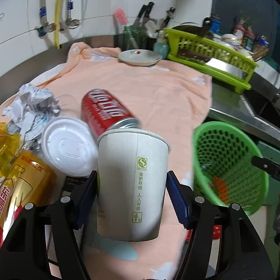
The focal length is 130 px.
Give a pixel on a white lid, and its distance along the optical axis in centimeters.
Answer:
[69, 146], 16.9 centimeters

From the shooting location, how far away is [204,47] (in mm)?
366

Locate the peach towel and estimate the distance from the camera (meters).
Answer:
[153,96], 0.314 meters

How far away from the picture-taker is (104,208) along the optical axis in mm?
84

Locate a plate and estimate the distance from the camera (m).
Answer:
(140,57), 0.509 m

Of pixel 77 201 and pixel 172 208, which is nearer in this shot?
pixel 77 201

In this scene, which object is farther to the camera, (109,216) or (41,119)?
(41,119)

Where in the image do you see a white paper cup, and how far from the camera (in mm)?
(131, 185), 87 mm

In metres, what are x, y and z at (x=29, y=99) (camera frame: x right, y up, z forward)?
(-0.151, 0.057, 0.129)

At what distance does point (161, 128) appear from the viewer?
9.73 inches

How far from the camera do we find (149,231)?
8.0 centimetres

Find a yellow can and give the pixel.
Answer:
(19, 183)

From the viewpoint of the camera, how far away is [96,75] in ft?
1.252

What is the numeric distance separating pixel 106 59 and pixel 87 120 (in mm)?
441

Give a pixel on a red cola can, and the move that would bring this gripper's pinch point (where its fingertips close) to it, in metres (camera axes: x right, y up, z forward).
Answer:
(105, 112), offset (-0.038, 0.071, 0.040)

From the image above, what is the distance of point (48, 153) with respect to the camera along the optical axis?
0.134 metres

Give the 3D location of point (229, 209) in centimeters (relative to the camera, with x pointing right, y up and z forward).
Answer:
(5.7, -4.4, 6.1)

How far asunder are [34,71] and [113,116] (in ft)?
1.383

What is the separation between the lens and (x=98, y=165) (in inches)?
4.04

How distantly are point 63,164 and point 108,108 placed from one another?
96mm

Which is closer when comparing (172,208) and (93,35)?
(172,208)

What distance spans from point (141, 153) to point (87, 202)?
2.05 inches

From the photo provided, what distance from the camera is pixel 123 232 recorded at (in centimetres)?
7.4
